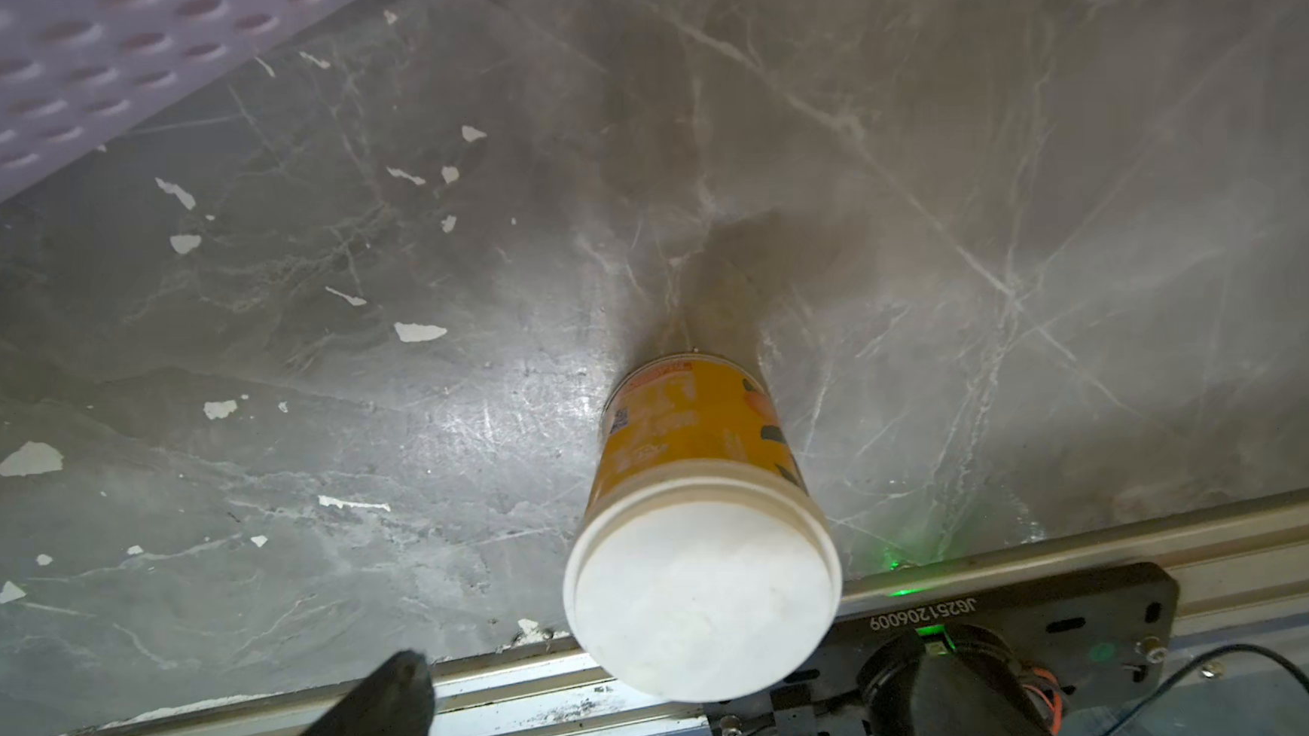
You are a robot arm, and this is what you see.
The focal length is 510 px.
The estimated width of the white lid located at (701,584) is 6.5 cm.
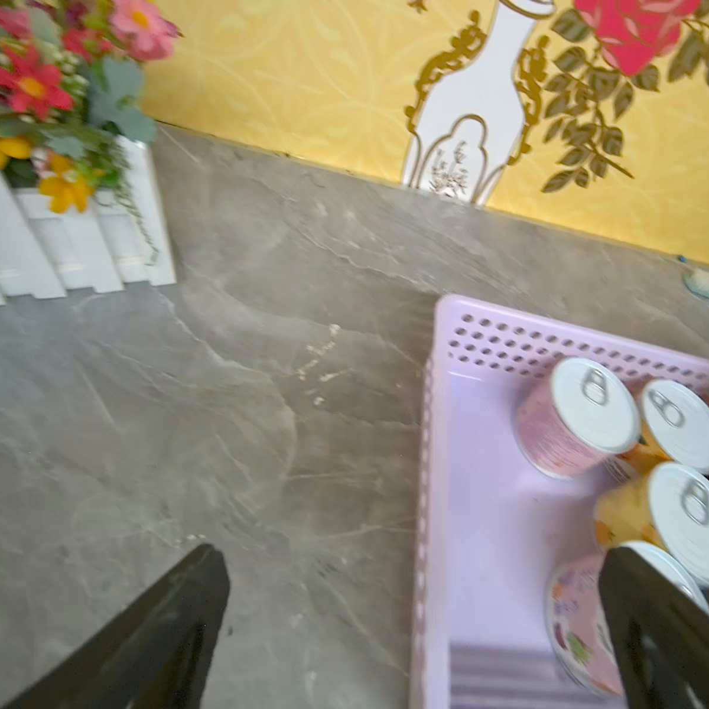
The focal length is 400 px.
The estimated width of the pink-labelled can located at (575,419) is 9.4 cm.
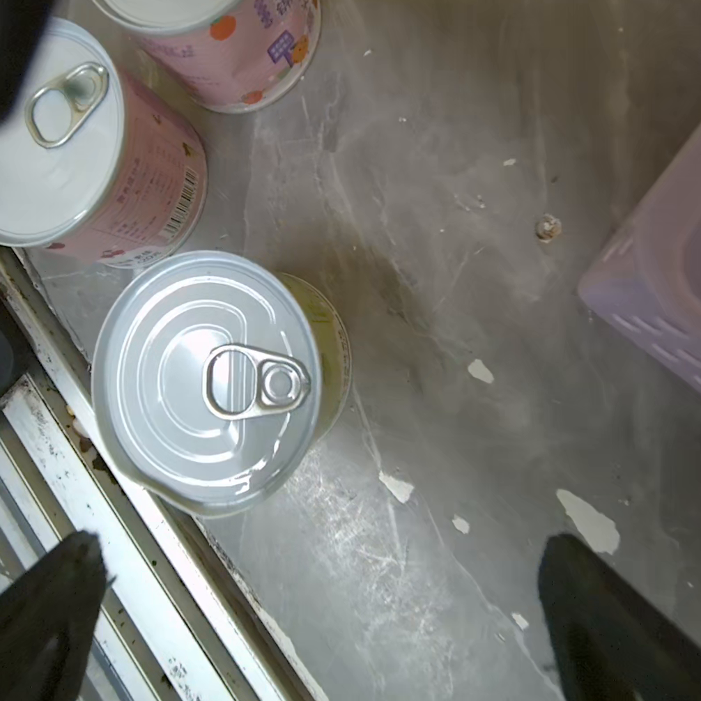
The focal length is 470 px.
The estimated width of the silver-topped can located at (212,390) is 7.5 cm.
